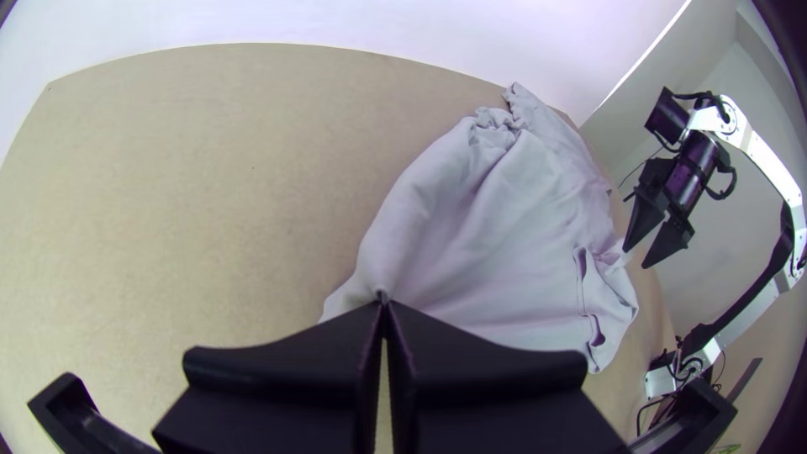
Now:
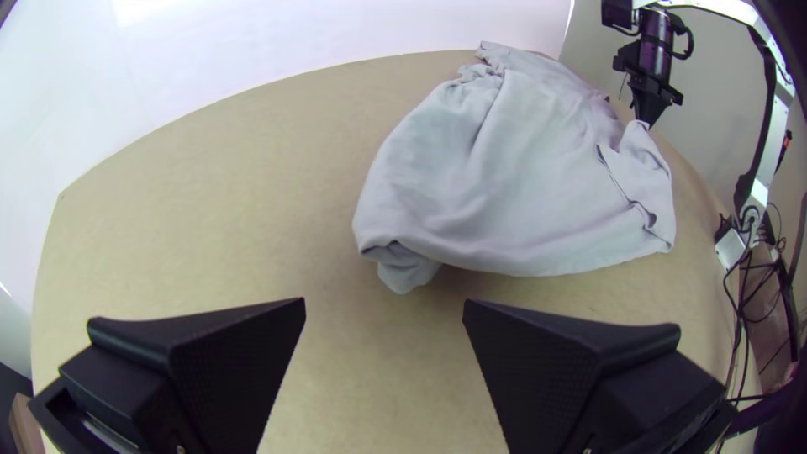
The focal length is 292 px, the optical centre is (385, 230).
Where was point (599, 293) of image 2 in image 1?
hidden
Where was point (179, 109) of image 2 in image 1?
[185, 38]
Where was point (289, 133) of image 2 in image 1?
[276, 112]
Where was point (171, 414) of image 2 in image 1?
on the gripper
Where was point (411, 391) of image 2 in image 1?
hidden
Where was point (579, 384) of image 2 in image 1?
on the gripper
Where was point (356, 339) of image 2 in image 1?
hidden
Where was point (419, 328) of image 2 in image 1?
hidden
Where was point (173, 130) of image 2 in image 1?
[170, 60]
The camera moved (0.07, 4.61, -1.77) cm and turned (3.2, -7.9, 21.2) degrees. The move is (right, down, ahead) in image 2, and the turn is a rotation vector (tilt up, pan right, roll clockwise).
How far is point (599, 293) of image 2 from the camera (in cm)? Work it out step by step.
In image 1: hidden, so can't triangulate
Depth ~ 19.9 cm
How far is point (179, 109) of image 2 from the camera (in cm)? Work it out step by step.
In image 1: (185, 38)
Lens distortion: too large to triangulate
Depth ~ 34.3 cm
